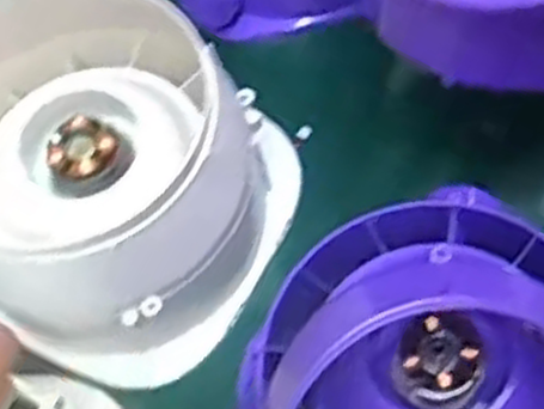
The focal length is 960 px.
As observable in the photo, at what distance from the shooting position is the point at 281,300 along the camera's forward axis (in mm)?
360

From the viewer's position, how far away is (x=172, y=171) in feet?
1.258

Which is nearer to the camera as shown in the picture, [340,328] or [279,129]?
[340,328]

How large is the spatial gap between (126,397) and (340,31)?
0.197 meters

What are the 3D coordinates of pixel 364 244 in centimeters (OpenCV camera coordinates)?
(3.6, 1.5, 36.9)

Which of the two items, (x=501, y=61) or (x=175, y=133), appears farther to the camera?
(x=175, y=133)

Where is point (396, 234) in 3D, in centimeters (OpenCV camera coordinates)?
(4.8, 1.2, 37.0)

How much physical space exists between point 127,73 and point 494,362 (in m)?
0.190

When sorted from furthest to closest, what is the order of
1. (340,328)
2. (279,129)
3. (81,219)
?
(279,129) → (81,219) → (340,328)

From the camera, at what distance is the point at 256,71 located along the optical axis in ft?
1.542

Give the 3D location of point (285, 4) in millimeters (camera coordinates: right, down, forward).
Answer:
(6, -97, 461)

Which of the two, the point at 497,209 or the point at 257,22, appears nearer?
the point at 497,209

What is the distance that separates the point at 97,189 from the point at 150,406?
91 mm

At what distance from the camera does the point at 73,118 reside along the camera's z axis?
1.253 feet

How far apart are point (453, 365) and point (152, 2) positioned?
6.88 inches

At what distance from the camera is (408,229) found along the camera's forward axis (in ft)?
1.210

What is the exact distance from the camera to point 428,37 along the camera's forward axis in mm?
348

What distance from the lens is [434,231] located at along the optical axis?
1.205 feet

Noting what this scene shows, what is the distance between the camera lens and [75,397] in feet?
1.301

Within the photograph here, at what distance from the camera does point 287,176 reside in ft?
1.396

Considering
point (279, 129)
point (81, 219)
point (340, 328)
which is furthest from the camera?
point (279, 129)

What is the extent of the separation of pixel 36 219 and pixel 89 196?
0.021 m

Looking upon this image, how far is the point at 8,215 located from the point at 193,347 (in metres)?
0.090
